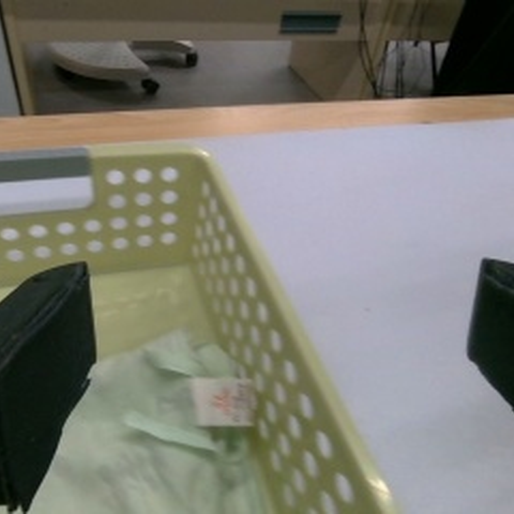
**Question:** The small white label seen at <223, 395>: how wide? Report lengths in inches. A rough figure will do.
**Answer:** 1 inch

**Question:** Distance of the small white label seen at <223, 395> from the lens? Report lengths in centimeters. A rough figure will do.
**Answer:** 21 centimeters

